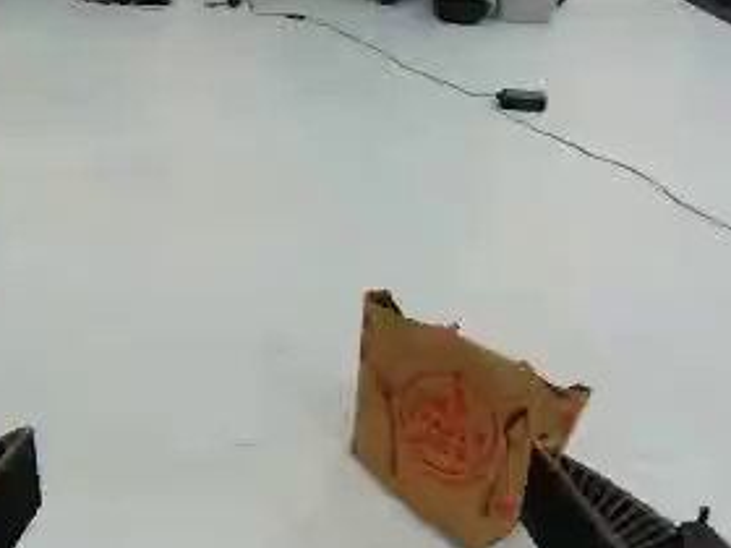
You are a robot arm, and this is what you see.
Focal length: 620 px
the spot at pixel [6, 189] distance from lens:
177 cm
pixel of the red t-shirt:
Not in frame
estimated 3D distance, the bag at [452, 426] to the spot at pixel [620, 27]:
321 cm
